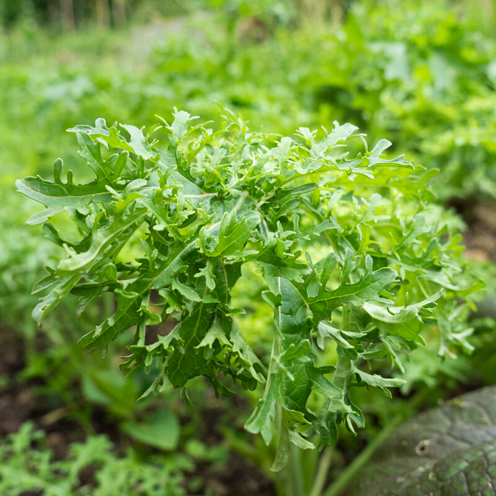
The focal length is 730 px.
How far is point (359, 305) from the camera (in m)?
0.47
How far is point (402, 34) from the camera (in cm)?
101.6
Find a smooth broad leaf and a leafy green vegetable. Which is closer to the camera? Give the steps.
Smooth broad leaf: at (155, 430), depth ≈ 84.5 cm
Leafy green vegetable: at (271, 233), depth ≈ 45.8 cm
Depths: 45.8 < 84.5
Answer: leafy green vegetable
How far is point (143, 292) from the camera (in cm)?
45.8
